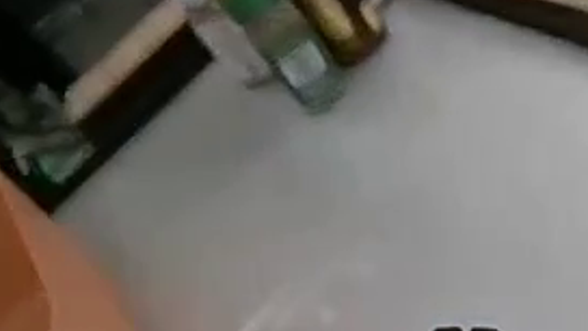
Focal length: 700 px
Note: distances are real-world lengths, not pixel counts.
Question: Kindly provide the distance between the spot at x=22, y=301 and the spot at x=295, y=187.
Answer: 252 millimeters.

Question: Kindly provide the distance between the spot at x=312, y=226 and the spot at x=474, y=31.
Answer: 196 millimeters.

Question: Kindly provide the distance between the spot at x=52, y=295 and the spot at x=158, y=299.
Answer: 156 millimeters.

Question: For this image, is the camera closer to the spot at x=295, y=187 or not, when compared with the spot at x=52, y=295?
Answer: No.

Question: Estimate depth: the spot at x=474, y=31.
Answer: 538 millimeters.

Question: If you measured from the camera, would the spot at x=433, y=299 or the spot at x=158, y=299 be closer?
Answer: The spot at x=433, y=299.

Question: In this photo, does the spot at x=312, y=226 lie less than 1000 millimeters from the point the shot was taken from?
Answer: Yes.

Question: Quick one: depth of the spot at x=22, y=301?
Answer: 604 millimeters.

